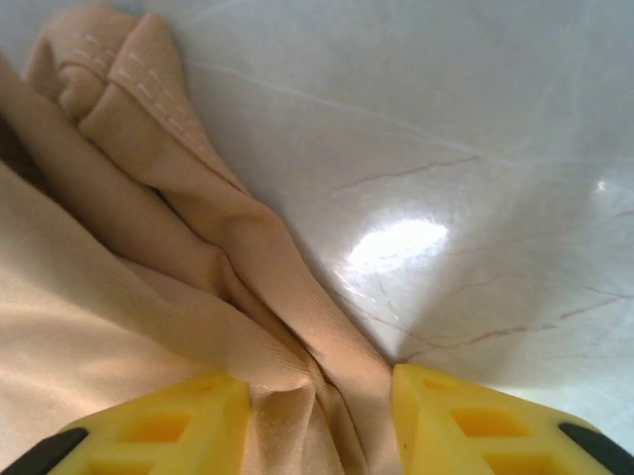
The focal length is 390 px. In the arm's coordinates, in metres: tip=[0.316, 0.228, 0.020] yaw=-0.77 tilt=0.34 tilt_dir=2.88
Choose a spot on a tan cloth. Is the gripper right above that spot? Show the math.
Tan cloth: at (157, 246)
Spot straight below the gripper: (318, 385)
Offset right in the picture ≈ -0.031 m
Offset up in the picture ≈ 0.039 m
Picture right, in the arm's axes = (cos(yaw), sin(yaw)) = (cos(-0.77), sin(-0.77)) = (0.718, -0.696)
Picture up, in the arm's axes = (-sin(yaw), cos(yaw)) = (0.696, 0.718)
Move = offset right * picture right + offset up * picture up = -0.031 * (0.718, -0.696) + 0.039 * (0.696, 0.718) = (0.005, 0.050) m
New position = tip + move = (0.316, 0.228) + (0.005, 0.050) = (0.321, 0.278) m
Length of the move = sqrt(0.005^2 + 0.050^2) = 0.050 m
Lined up (within 0.02 m)? 0.050 >= 0.02, so no
